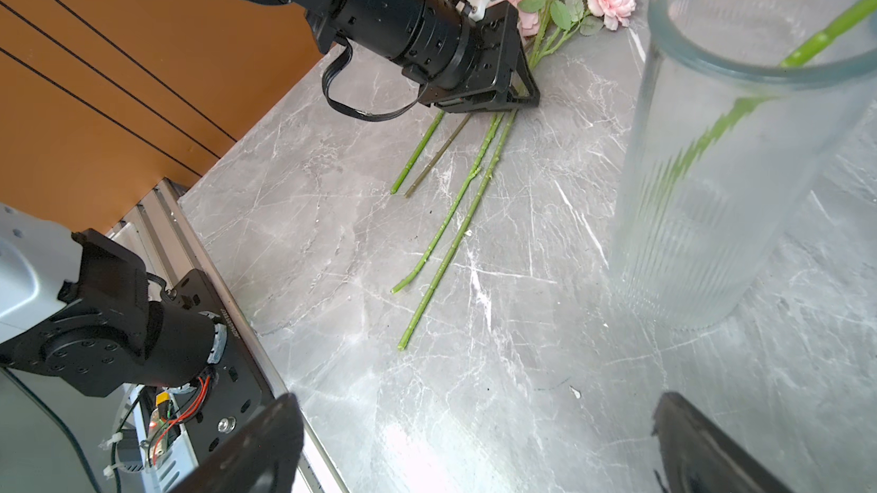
What's the depth to the bare stems located at (466,225)? Reply in plain English.

Around 332mm.

How far apart sideways are the gripper tips and the bare stems located at (466,225), and in what direction? Reply in plain English.

8mm left, more or less.

